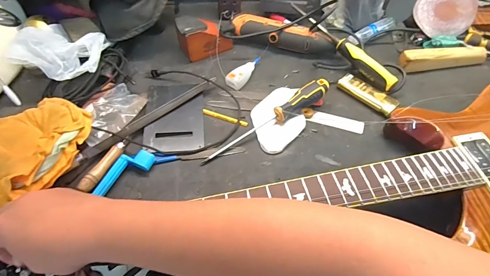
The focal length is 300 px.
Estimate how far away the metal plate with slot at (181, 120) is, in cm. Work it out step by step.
Edges: (173, 85), (173, 152)
Physical size ≈ 11.6 cm
Apparent size = 152 - 85 = 67 px
Depth = focal length · physical size / apparent size = 300 · 11.6 / 67 = 51.9 cm
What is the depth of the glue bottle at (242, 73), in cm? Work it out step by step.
Edges: (228, 86), (260, 57)
Physical size ≈ 8.2 cm
Apparent size = √((260 - 228)² + (86 - 57)²) = 43 px
Depth = focal length · physical size / apparent size = 300 · 8.2 / 43 = 57.2 cm
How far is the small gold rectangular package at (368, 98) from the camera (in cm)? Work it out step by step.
Edges: (339, 79), (394, 110)
Physical size ≈ 11.3 cm
Apparent size = √((394 - 339)² + (110 - 79)²) = 63 px
Depth = focal length · physical size / apparent size = 300 · 11.3 / 63 = 53.8 cm
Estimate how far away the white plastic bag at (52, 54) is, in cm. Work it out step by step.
Edges: (8, 48), (100, 59)
Physical size ≈ 16.3 cm
Apparent size = √((100 - 8)² + (59 - 48)²) = 93 px
Depth = focal length · physical size / apparent size = 300 · 16.3 / 93 = 52.6 cm
